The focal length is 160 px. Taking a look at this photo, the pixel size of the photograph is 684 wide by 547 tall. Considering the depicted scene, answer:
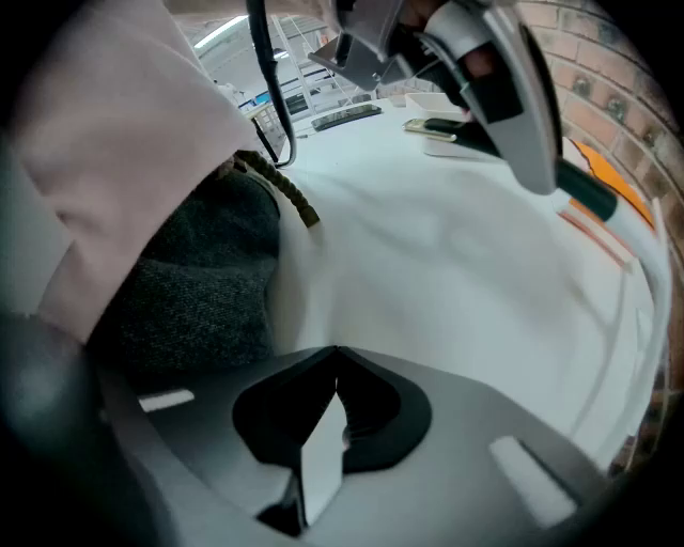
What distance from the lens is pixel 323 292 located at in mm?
117

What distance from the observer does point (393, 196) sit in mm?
140

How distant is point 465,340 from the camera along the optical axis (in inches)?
3.13

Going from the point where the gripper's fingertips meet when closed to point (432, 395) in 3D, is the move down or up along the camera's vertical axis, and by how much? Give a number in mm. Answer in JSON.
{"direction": "down", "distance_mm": 35}

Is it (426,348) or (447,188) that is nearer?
(426,348)

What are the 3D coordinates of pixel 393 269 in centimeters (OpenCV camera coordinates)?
(3.6, 0.0, 11.1)

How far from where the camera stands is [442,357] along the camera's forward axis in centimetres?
8.0

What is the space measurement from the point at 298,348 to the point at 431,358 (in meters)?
0.086

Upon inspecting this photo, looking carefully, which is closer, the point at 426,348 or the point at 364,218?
the point at 426,348

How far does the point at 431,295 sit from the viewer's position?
0.317 ft

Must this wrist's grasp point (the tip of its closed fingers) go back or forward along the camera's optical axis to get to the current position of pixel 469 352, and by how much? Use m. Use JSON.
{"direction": "back", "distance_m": 0.031}

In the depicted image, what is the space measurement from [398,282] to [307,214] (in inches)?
3.88

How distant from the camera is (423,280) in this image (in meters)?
0.102

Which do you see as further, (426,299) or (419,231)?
(419,231)

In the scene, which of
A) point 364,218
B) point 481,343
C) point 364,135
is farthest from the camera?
point 364,135

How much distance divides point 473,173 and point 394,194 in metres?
0.101

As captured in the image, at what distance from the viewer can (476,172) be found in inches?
5.20

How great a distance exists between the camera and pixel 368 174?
0.162 metres

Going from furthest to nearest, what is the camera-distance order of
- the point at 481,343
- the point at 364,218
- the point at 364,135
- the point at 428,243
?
1. the point at 364,135
2. the point at 364,218
3. the point at 428,243
4. the point at 481,343

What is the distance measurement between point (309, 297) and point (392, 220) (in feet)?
0.300

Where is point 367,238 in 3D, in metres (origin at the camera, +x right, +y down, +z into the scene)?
(0.019, -0.025, 0.127)

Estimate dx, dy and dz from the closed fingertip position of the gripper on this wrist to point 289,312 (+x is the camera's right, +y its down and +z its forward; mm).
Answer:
(-34, -21, 11)

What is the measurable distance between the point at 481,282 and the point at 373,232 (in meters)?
0.088

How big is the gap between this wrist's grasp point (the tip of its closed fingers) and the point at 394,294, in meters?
0.056

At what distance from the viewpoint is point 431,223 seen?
0.118 meters

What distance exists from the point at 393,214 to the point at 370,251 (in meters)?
0.042

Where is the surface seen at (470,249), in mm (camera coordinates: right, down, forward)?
(95, -15, 101)
